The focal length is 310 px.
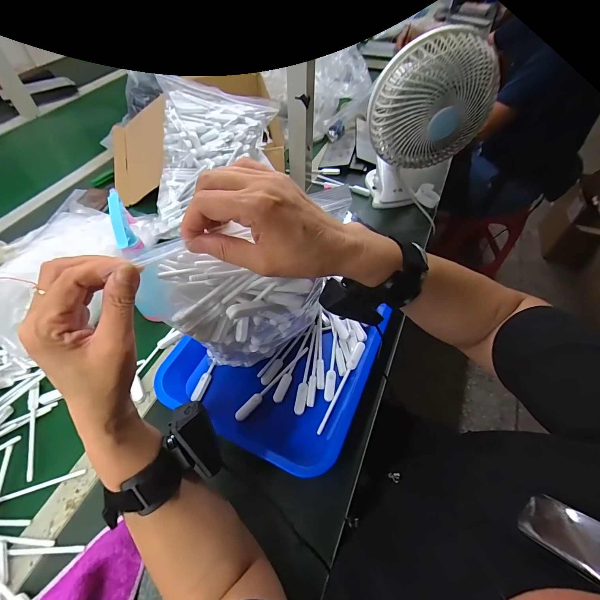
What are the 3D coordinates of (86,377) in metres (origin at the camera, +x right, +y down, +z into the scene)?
(-0.149, 0.054, 0.218)

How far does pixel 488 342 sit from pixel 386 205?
453mm

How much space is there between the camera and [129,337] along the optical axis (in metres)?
0.227

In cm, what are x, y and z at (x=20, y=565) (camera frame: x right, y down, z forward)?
(-30.6, 29.1, 34.4)

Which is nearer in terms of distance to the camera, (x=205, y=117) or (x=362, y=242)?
(x=362, y=242)

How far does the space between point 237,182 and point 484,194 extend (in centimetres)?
118.9

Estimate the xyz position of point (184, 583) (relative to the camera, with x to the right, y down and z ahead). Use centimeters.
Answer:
(-9.8, 24.0, 26.5)

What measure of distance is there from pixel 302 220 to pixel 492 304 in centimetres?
21.0

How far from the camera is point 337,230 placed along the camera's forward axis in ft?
0.818

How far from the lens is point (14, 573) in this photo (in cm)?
33.9

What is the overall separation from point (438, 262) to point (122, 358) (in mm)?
281

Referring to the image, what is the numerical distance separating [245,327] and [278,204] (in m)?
0.152

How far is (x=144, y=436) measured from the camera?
0.266 m

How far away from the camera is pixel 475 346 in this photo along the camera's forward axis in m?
0.338

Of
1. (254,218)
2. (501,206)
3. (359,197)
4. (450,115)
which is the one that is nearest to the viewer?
(254,218)

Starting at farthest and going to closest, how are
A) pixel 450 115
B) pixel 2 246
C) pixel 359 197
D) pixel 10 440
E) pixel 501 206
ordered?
pixel 501 206
pixel 359 197
pixel 2 246
pixel 450 115
pixel 10 440

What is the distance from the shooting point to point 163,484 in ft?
0.867

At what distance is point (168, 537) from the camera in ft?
0.867

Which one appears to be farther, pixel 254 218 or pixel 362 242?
pixel 362 242

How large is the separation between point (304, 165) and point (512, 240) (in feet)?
3.444

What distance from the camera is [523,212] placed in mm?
1142

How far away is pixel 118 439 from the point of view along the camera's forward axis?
244mm

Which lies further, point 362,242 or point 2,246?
point 2,246
